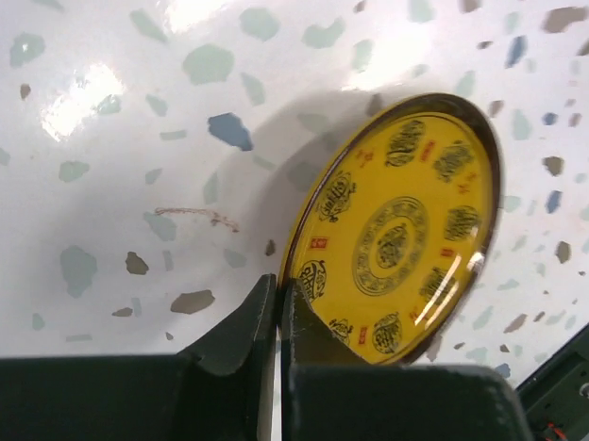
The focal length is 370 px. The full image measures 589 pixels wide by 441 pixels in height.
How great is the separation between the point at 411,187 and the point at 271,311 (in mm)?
110

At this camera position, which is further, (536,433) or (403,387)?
(536,433)

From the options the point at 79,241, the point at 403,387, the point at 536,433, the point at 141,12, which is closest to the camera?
the point at 403,387

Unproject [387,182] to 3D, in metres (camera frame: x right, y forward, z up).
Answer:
(0.044, 0.173, 0.018)

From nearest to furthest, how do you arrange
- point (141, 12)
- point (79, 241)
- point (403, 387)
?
point (403, 387)
point (141, 12)
point (79, 241)

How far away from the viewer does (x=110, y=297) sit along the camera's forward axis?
17.0 centimetres

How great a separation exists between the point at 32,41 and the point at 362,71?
13.0 centimetres

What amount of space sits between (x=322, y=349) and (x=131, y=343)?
0.450ft

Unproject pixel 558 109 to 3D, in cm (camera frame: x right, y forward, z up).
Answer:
(15.5, 21.2, 6.5)

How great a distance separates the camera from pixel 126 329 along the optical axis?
0.18 meters

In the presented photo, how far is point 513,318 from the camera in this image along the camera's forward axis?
0.864ft

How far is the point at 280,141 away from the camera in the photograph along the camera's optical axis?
0.17 m

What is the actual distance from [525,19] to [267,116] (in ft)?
0.47

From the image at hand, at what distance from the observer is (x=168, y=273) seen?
0.572 ft

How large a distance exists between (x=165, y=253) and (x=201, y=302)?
3.2cm

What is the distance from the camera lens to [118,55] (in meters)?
0.14

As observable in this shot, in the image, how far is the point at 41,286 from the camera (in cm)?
15.9

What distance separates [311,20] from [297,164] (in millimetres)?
62

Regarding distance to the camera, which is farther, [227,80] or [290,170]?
[290,170]

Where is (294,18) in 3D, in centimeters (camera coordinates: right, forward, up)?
(0.0, 15.4, 8.5)

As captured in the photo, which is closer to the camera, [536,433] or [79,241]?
[79,241]

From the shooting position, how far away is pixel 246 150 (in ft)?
0.55

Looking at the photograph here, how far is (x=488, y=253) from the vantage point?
21.8 centimetres
